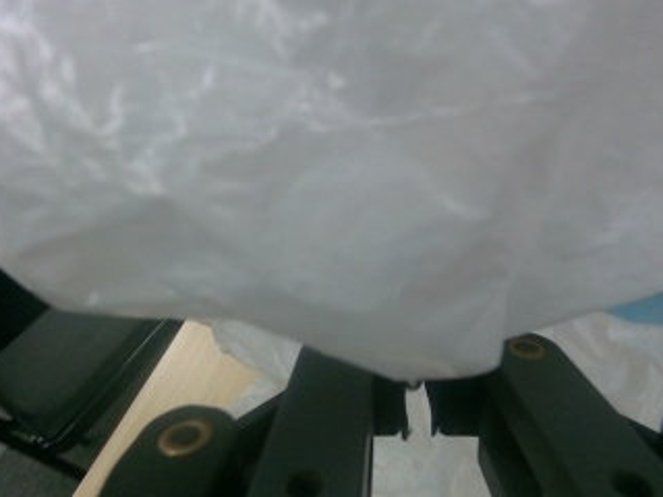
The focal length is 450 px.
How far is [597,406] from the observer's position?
5.9 cm

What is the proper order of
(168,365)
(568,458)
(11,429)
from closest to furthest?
(568,458), (168,365), (11,429)

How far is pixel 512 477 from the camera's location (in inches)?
2.65

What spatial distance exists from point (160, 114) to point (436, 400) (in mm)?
66

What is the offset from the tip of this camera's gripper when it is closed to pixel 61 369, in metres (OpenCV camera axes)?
(-0.582, 0.246, 0.864)

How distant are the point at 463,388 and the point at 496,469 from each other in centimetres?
1.4

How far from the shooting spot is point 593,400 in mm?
60

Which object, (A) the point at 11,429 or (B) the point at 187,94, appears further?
(A) the point at 11,429

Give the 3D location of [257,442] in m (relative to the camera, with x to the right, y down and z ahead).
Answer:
(-0.011, 0.028, 0.067)

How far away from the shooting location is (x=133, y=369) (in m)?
0.964

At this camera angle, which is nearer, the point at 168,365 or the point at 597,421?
the point at 597,421

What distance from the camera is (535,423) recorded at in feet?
0.188

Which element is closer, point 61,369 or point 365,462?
point 365,462

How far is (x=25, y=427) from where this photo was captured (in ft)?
3.064

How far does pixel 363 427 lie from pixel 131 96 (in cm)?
6.1

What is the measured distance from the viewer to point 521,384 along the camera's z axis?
0.213 ft

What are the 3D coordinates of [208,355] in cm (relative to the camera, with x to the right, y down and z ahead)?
(-15.4, 13.4, 57.6)

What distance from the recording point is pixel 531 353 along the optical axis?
72mm

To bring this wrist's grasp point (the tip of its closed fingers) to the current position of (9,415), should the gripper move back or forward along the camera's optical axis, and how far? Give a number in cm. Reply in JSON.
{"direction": "forward", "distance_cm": 86.4}

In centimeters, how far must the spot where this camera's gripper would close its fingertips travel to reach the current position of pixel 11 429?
115.5

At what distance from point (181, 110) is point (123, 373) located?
39.66 inches

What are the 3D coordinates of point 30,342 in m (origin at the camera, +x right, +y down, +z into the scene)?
(-0.678, 0.213, 1.058)

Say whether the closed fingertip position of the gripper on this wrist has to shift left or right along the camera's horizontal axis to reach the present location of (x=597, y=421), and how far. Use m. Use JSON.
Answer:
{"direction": "right", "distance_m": 0.017}

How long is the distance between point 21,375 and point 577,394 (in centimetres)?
119.1

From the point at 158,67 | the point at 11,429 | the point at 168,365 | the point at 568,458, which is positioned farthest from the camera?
the point at 11,429

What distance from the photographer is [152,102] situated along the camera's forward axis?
7.2cm
